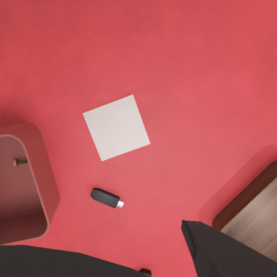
the tray @ [268, 216] side-to-side offset from the fingertips - Right: 19.5 centimeters.
the tile @ [117, 127] left/right from fingers - Right: 0.9 centimeters.
gripper advance needed to reach the tray @ [268, 216] - 22.6 centimeters.
